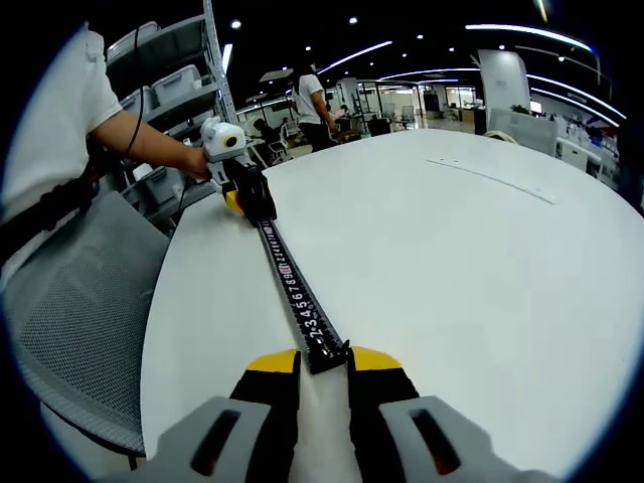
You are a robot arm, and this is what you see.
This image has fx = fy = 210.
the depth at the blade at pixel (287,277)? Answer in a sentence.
Its depth is about 18.3 cm.
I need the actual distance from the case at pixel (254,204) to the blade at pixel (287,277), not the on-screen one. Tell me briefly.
Estimated: 15.9 cm.
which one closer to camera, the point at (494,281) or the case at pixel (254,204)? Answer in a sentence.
The point at (494,281) is closer.
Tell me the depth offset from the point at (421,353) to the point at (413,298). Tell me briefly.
Approximately 3.7 cm.
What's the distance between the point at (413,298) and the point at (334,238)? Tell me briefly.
About 11.6 cm apart.
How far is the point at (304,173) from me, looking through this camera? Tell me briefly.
Roughly 50.0 cm from the viewpoint.
